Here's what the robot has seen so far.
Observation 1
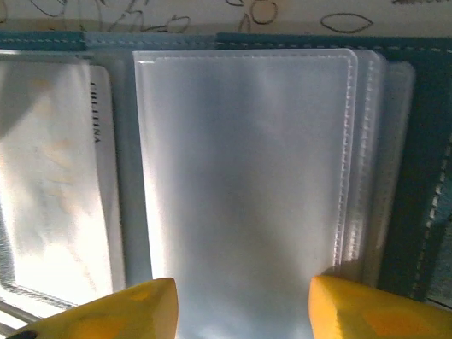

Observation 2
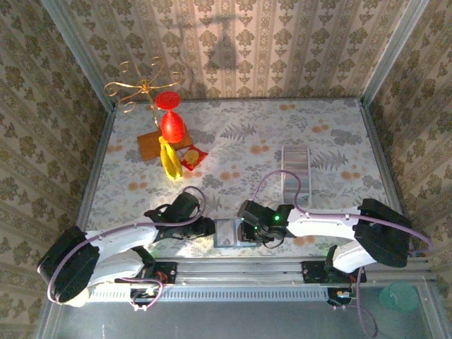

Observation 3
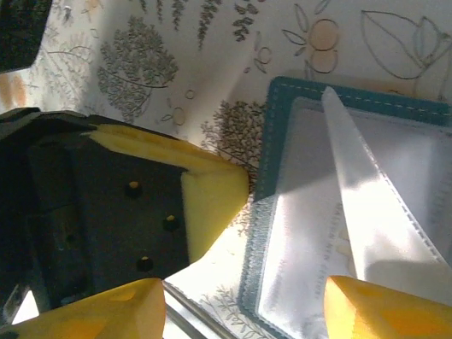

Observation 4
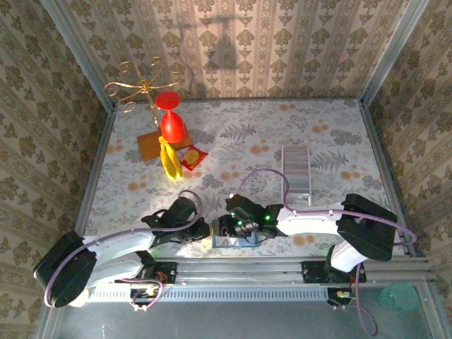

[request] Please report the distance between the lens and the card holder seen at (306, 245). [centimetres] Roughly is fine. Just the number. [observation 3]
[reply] 12
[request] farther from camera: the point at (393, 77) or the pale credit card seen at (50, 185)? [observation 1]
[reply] pale credit card seen at (50, 185)
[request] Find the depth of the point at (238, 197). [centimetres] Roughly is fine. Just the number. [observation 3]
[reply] 14
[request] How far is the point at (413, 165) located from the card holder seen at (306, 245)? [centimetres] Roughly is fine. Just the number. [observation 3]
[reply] 5
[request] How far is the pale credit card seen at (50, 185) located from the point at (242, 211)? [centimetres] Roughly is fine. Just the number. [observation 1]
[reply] 7
